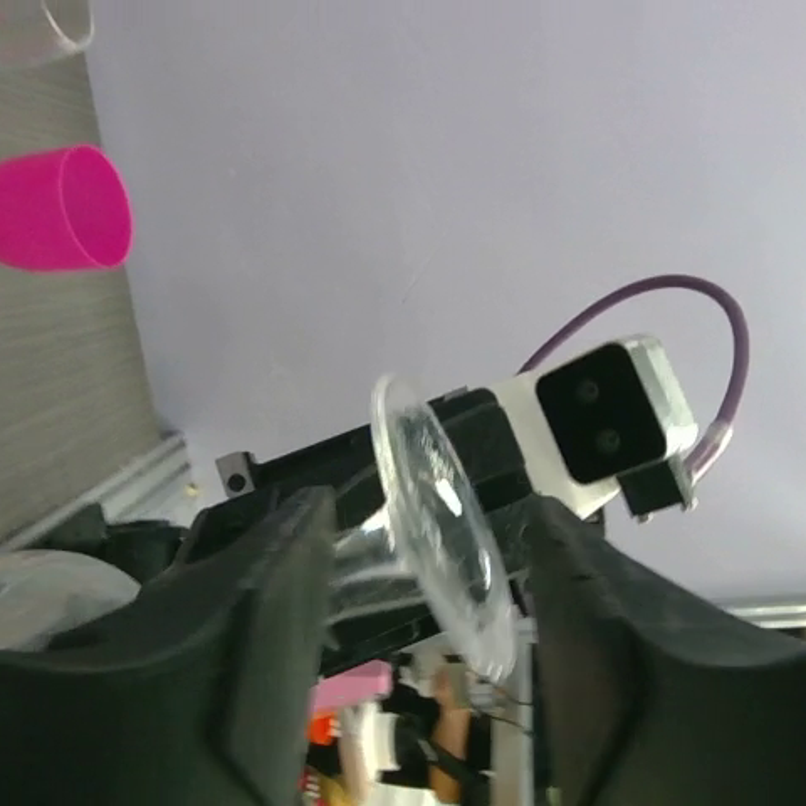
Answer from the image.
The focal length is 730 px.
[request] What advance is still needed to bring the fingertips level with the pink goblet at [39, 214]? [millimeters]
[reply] roughly 302 mm
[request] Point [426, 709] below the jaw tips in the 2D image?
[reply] yes
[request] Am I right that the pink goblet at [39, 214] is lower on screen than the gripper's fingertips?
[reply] no
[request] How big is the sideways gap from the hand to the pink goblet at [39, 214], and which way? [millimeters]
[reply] left: 247 mm
